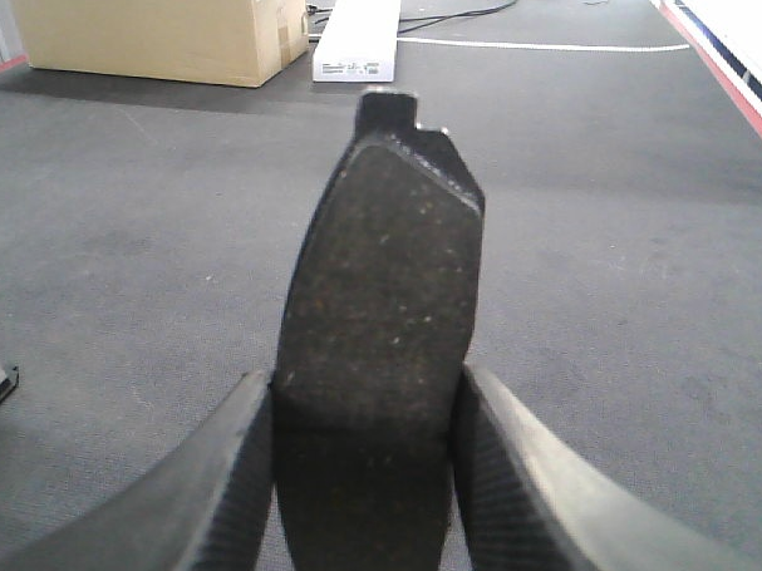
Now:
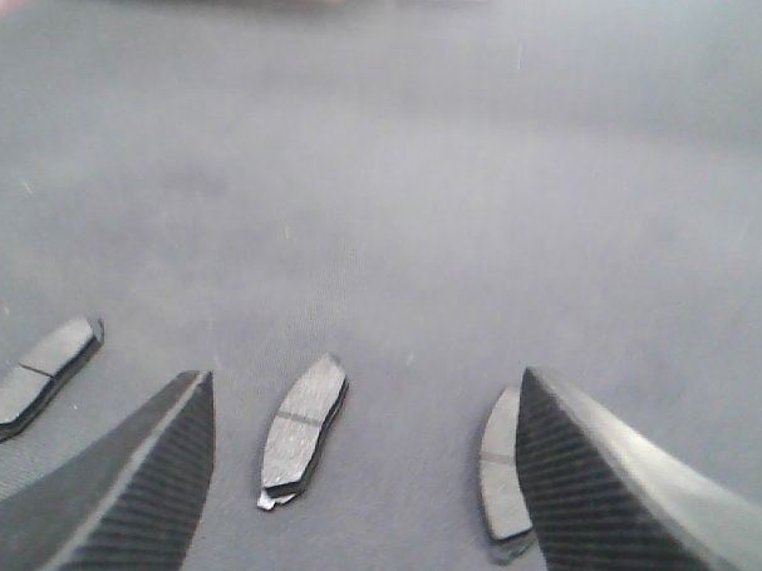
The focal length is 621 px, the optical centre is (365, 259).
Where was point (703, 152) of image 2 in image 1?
[587, 192]
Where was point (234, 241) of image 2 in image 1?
[155, 288]
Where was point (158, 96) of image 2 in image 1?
[82, 169]
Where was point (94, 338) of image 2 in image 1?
[7, 381]
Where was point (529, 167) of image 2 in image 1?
hidden
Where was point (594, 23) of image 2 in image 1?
[488, 97]
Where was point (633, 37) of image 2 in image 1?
[522, 106]
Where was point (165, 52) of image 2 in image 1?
[90, 133]
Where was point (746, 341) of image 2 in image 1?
[633, 340]
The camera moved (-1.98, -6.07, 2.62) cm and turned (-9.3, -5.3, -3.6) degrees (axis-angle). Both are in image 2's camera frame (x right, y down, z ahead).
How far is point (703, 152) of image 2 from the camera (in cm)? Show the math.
In image 1: (587, 192)
Lens distortion: small
Without the rotation = (587, 192) rotated by (9.3, 5.3, 3.6) degrees = (670, 100)
Disparity in y = 100 - 152 = -52 px
Pixels from centre = 100 - 259 = -159 px
Depth = (focal length * move down - pixels from centre * move ahead) / disparity = (621 * (-6.07) - (-159) * 2.62) / (-52) = (-3769.47 - (-416.58)) / (-52) = -3352.89 / (-52) = 64.5 cm
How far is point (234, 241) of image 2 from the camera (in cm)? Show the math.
In image 1: (155, 288)
Lens distortion: small
Without the rotation = (155, 288) rotated by (9.3, 5.3, 3.6) degrees = (218, 176)
Disparity in y = 176 - 241 = -65 px
Pixels from centre = 176 - 259 = -83 px
Depth = (focal length * move down - pixels from centre * move ahead) / disparity = (621 * (-6.07) - (-83) * 2.62) / (-65) = (-3769.47 - (-217.46)) / (-65) = -3552.01 / (-65) = 54.6 cm
